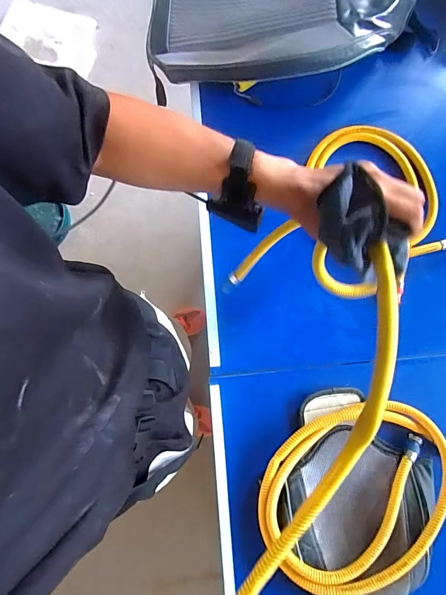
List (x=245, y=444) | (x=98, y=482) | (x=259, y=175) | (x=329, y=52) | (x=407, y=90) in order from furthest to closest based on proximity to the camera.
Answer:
1. (x=407, y=90)
2. (x=329, y=52)
3. (x=245, y=444)
4. (x=259, y=175)
5. (x=98, y=482)

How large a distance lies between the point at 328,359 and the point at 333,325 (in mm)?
71

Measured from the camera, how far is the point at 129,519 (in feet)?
4.59

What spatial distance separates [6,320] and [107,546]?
1.48 meters

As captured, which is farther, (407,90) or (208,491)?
(208,491)

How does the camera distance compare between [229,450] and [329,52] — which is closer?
[229,450]

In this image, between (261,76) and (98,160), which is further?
(261,76)

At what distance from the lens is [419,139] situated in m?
0.85

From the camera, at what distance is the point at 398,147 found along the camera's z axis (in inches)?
30.91

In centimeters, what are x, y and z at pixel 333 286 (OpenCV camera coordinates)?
(19.3, -1.9, 60.0)

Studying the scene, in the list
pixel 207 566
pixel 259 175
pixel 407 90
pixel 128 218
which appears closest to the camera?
pixel 259 175

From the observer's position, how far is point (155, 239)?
64.61 inches

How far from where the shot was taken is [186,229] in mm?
1589

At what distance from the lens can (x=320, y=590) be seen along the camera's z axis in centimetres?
58.1

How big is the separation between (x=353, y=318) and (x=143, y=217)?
3.748ft

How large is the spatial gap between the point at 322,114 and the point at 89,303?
2.570ft

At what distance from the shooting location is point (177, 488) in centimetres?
146.5

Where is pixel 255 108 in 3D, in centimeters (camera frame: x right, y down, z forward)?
(8.3, -46.2, 87.0)

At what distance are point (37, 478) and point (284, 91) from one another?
2.863 feet

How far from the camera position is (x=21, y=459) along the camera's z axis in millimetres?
244

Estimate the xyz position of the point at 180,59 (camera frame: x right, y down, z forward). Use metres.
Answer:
(-0.096, -0.560, 0.848)

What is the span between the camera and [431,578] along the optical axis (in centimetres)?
63.1

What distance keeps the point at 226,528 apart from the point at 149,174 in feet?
2.03
